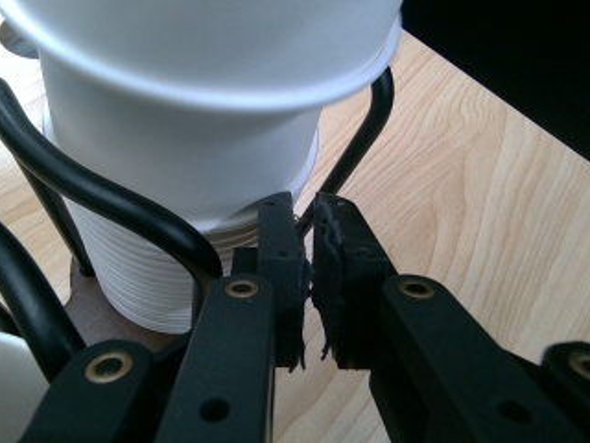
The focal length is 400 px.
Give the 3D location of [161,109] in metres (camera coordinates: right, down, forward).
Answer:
(-0.024, -0.020, 0.068)

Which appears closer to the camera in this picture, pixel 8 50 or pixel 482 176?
pixel 8 50

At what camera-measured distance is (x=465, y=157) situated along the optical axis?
30.0 centimetres

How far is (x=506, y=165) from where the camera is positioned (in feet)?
1.011

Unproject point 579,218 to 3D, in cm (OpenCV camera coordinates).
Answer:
(20.2, -0.2, 30.0)

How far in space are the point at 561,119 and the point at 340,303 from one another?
46.8cm

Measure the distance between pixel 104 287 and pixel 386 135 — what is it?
0.213 metres

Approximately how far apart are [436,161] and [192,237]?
25.5 centimetres

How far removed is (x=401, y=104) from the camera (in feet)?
1.024

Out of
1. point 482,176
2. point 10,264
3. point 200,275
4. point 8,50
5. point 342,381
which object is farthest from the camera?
point 482,176

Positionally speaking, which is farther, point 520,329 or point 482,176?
point 482,176

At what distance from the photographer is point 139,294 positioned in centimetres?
12.9

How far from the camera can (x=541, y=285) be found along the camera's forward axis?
0.259m

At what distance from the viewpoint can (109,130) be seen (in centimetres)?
7.5

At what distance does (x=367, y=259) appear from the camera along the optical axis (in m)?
0.075

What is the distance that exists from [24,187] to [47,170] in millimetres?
163

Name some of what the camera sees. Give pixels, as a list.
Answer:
- wire holder (94, 189)

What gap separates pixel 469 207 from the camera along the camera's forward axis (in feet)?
0.905
